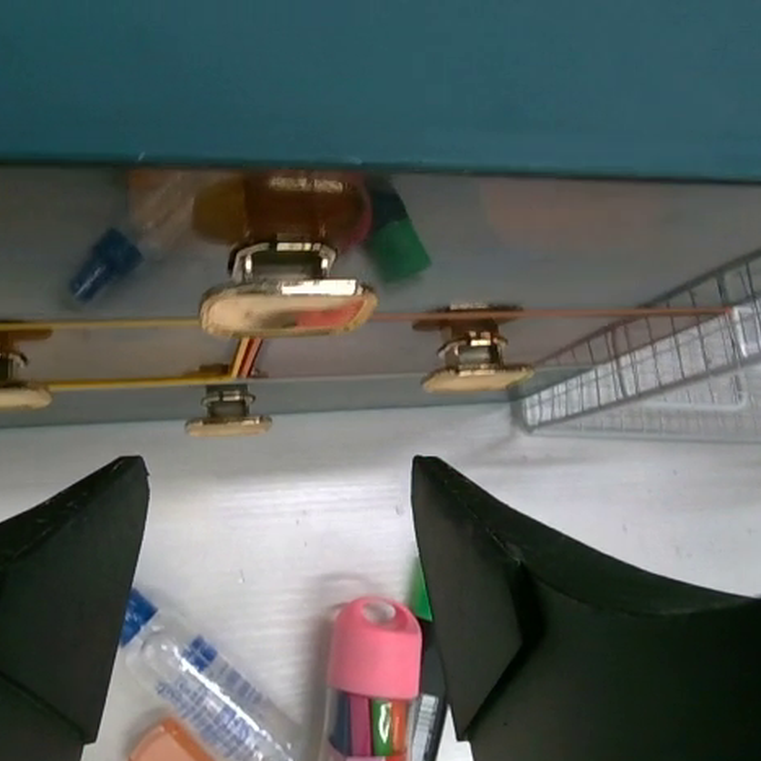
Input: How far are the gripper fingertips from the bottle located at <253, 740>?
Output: Roughly 7.1in
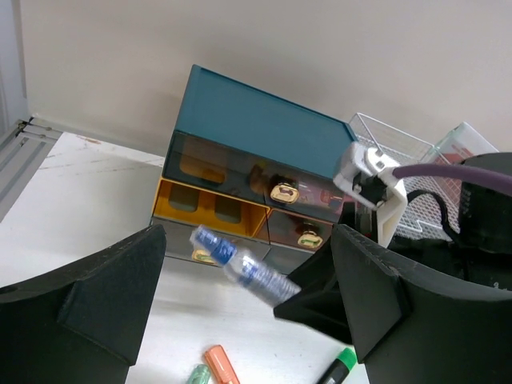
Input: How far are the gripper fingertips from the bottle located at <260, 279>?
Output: Roughly 6.3in
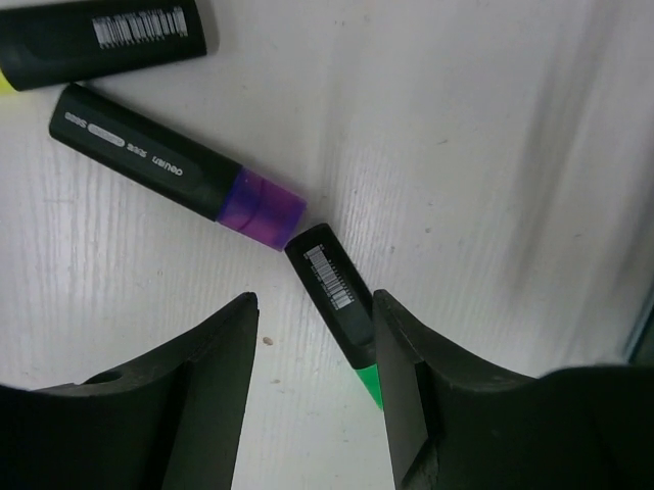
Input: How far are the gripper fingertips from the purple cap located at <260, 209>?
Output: Roughly 1.9in
